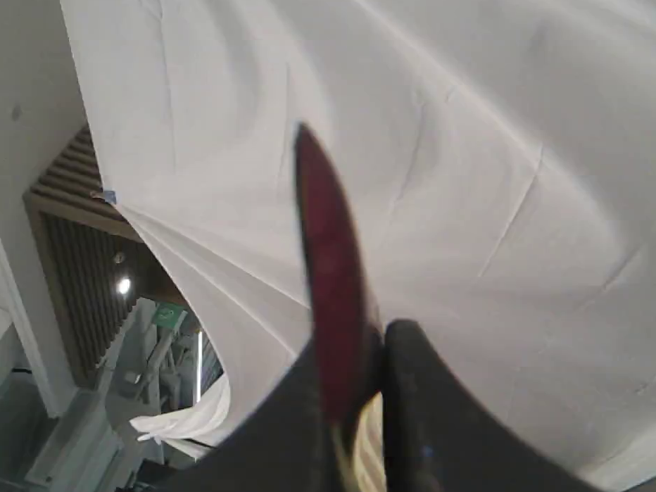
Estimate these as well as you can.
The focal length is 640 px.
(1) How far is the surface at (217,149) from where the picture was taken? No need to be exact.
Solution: 151 centimeters
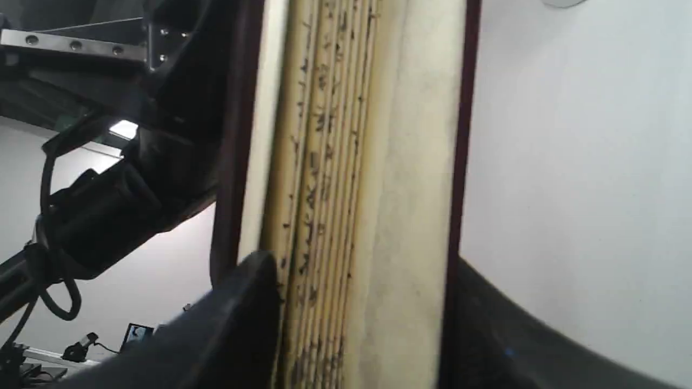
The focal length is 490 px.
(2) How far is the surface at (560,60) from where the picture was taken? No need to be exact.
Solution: 36 centimeters
